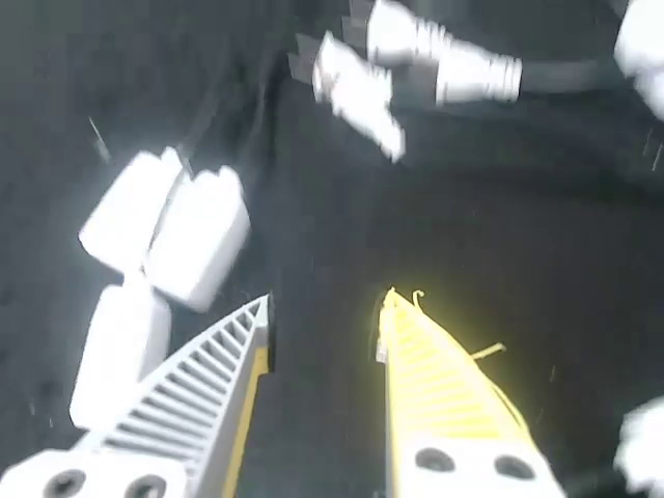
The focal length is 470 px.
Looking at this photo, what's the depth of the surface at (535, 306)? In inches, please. 7.9 in
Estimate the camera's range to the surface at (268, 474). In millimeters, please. 185 mm
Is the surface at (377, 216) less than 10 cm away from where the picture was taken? no
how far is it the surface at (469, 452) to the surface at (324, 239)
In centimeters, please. 15.4 cm
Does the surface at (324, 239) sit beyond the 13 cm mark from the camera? yes
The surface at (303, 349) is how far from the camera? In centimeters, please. 20.3 cm
